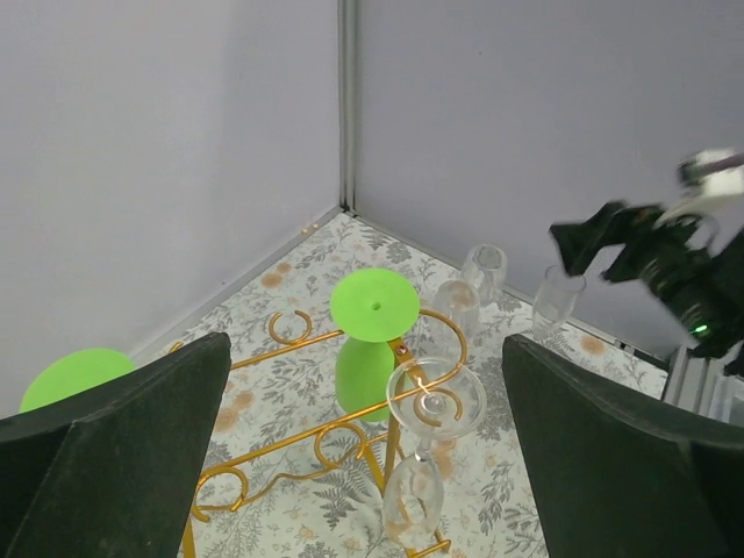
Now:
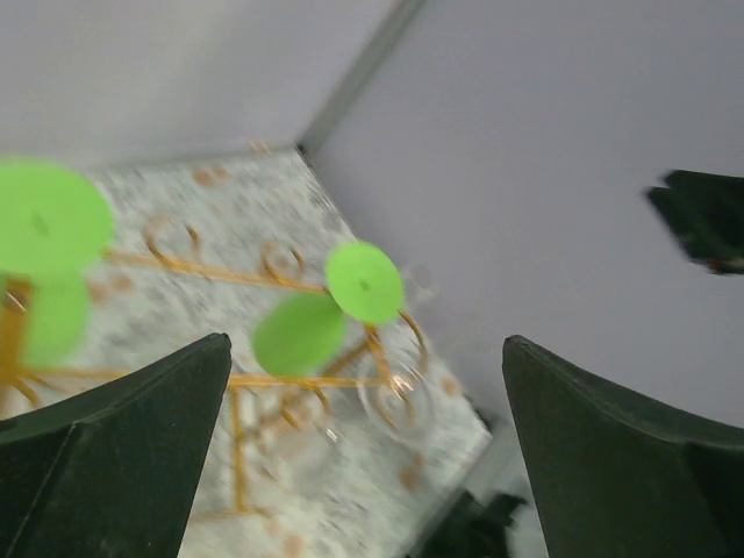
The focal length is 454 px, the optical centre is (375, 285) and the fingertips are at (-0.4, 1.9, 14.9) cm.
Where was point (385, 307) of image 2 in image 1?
[402, 316]
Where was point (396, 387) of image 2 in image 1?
[433, 387]
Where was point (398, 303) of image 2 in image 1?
[417, 306]
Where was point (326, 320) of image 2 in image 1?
[370, 351]
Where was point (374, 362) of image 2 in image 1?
[406, 372]
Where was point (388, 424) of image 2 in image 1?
[436, 425]
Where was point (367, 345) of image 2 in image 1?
[398, 359]
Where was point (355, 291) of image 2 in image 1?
[367, 316]
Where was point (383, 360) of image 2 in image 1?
[415, 367]
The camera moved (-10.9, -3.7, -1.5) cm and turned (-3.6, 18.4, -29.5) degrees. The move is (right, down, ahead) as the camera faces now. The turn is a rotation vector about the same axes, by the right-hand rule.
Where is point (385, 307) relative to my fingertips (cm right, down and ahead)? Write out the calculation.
Match in image 1: (402, 316)
Lens distortion: small
With the camera's turn undone = (402, 316) rotated by (3.6, -18.4, 29.5) degrees = (248, 261)
Disparity in x = 248 - 385 = -137 px
Pixels from centre = 248 - 375 = -127 px
Depth = (focal length * move right - pixels from centre * move ahead) / disparity = (454 * (-10.9) - (-127) * (-1.5)) / (-137) = (-4948.6 - 190.5) / (-137) = -5139.1 / (-137) = 37.5 cm
Right of the camera = (x - centre x) * depth / focal length = (385 - 375) * 37.5 / 454 = 0.8 cm
Down from the camera = (y - centre y) * depth / focal length = (307 - 285) * 37.5 / 454 = 1.8 cm
From the fingertips = (right, down, depth) - fingertips = (0.8, 1.8, 37.5) - (-0.4, 1.9, 14.9) = (1.2, -0.1, 22.6) cm
Would the fingertips close on that exact spot? no
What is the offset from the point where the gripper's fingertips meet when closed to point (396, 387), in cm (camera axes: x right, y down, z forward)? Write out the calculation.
Match in image 1: (433, 387)
Lens distortion: small
With the camera's turn undone = (433, 387) rotated by (3.6, -18.4, 29.5) degrees = (240, 339)
Disparity in x = 240 - 396 = -156 px
Pixels from centre = 240 - 375 = -135 px
Depth = (focal length * move right - pixels from centre * move ahead) / disparity = (454 * (-10.9) - (-135) * (-1.5)) / (-156) = (-4948.6 - 202.5) / (-156) = -5151.1 / (-156) = 33.0 cm
Right of the camera = (x - centre x) * depth / focal length = (396 - 375) * 33.0 / 454 = 1.5 cm
Down from the camera = (y - centre y) * depth / focal length = (387 - 285) * 33.0 / 454 = 7.4 cm
From the fingertips = (right, down, depth) - fingertips = (1.5, 7.4, 33.0) - (-0.4, 1.9, 14.9) = (1.9, 5.5, 18.1) cm
Would the fingertips close on that exact spot? no
